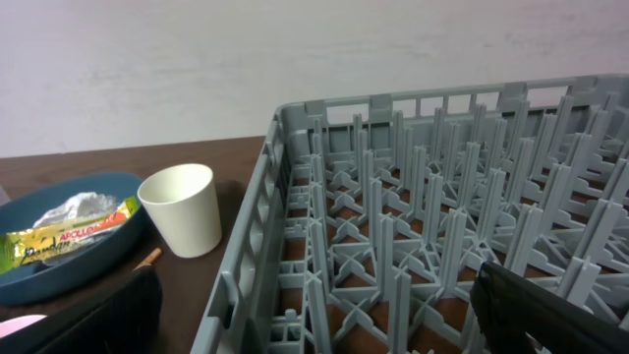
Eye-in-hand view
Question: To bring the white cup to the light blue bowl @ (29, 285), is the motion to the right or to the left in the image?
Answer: Left.

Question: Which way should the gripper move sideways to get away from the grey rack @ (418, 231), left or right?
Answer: Left.

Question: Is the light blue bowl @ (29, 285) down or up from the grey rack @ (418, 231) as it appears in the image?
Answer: Down.

